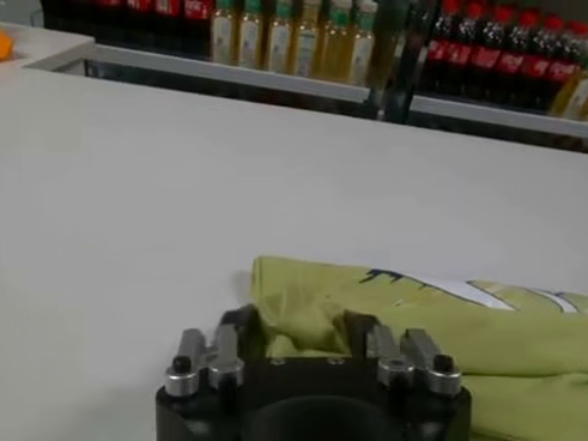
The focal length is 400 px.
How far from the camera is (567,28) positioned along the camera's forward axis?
3.545 feet

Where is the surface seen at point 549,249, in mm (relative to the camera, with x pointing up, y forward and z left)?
(-28, 381, -240)

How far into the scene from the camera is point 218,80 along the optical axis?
46.68 inches

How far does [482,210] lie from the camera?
0.421 metres

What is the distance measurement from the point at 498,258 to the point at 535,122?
0.978 m

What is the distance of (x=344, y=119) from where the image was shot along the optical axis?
57.9cm

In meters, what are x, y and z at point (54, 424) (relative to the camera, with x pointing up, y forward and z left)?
(-0.091, 0.168, 0.107)

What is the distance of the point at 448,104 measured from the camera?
3.576ft

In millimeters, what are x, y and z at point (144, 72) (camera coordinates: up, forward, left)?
(441, 1161, 448)

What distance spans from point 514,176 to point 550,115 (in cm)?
81.7

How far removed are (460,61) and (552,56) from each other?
0.801ft

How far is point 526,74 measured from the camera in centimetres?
109.2

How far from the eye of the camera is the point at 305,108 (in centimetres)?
127.0

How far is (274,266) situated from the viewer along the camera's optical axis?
261 millimetres

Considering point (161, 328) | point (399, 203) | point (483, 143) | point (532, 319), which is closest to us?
point (161, 328)

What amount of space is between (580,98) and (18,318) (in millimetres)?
1377

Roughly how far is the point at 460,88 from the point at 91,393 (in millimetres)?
1167

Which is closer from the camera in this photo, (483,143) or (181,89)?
(483,143)

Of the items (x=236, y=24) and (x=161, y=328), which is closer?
(x=161, y=328)

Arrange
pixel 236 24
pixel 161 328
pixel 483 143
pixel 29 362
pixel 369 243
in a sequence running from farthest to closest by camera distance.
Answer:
pixel 236 24 > pixel 483 143 > pixel 369 243 > pixel 161 328 > pixel 29 362

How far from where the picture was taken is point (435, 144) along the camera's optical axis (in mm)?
560

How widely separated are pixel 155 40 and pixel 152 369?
1.004m

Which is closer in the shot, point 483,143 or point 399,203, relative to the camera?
point 399,203
